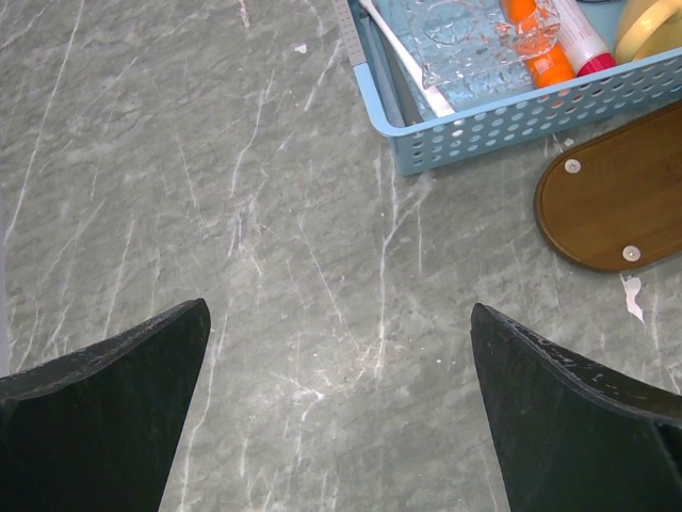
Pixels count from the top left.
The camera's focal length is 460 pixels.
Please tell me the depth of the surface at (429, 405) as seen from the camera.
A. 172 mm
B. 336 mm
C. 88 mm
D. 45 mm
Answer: B
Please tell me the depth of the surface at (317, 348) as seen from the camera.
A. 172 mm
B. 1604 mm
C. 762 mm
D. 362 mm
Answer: D
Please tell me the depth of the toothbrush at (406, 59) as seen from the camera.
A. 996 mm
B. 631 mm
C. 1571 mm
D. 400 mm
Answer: D
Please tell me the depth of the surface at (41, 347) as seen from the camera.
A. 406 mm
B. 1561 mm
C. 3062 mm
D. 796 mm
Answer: A
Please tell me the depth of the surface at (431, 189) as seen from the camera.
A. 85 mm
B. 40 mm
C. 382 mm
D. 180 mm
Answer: C
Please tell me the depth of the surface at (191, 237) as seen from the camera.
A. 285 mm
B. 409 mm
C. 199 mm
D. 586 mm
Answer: B
